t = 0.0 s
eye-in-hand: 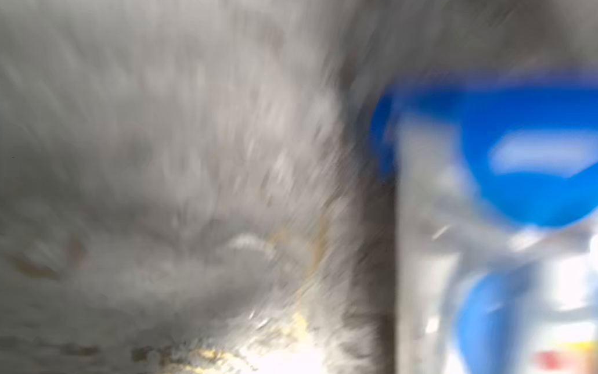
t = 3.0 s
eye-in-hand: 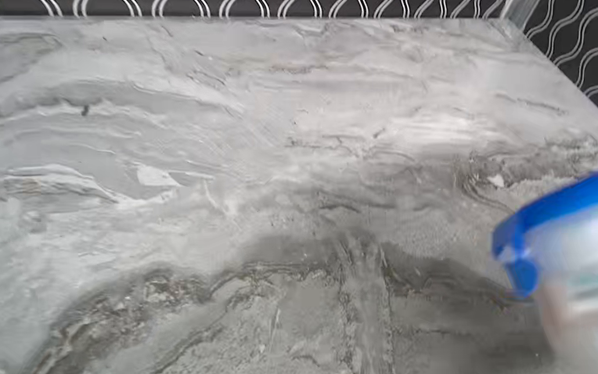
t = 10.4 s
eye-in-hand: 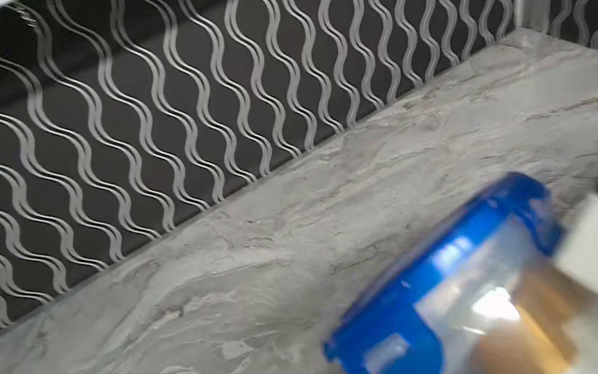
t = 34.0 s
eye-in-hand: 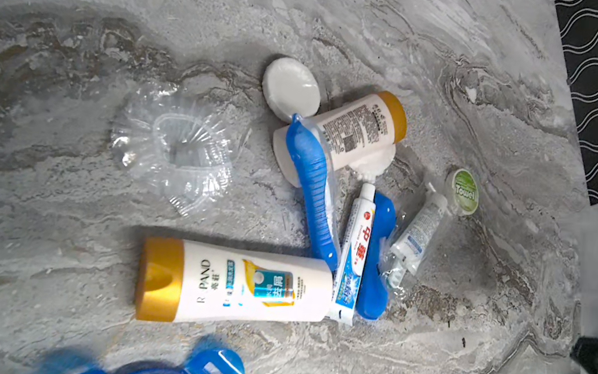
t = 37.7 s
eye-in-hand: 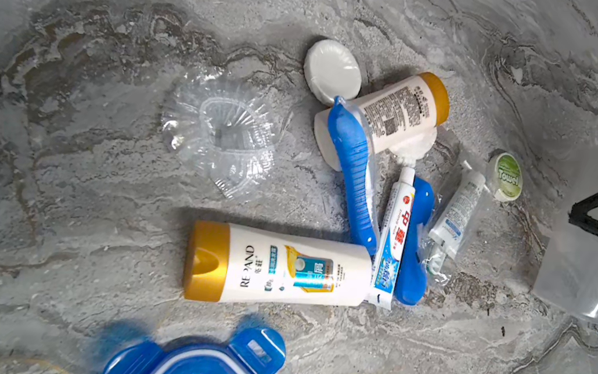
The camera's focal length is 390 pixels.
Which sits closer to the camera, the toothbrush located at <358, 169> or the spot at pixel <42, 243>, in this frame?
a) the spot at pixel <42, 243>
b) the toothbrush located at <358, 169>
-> a)
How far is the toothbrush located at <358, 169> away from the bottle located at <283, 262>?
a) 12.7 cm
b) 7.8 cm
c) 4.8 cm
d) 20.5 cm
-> b)
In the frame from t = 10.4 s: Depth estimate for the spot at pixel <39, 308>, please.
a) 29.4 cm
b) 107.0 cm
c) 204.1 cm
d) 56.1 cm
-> d)
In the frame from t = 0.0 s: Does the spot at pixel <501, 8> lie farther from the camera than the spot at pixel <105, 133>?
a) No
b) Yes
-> b)
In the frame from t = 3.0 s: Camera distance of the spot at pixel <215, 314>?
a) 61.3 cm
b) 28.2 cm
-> b)
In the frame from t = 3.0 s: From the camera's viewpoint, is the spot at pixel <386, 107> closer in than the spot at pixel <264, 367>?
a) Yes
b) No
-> b)
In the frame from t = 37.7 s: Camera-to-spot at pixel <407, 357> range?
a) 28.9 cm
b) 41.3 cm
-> a)
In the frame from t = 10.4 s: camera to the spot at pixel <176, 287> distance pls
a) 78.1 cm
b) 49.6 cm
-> b)
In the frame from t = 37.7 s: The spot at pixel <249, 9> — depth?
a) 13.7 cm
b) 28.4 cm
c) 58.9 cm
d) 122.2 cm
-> b)
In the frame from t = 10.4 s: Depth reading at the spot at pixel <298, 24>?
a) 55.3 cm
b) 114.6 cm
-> a)
